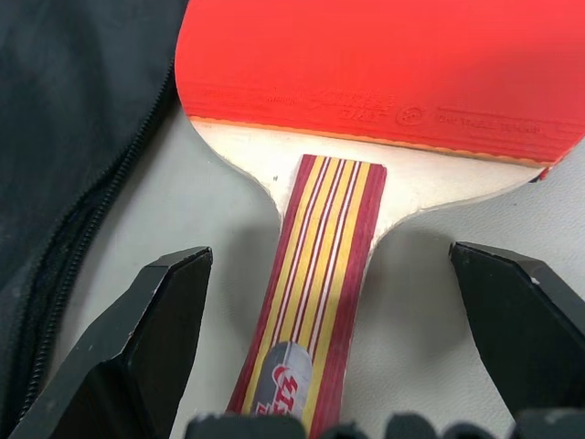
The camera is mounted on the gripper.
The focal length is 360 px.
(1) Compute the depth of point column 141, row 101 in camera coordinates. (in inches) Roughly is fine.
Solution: ~6 inches
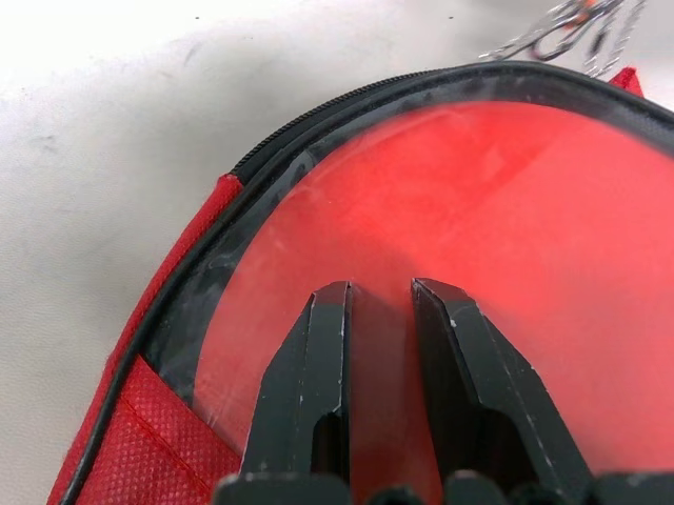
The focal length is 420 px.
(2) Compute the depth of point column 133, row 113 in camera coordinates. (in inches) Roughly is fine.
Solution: ~6 inches
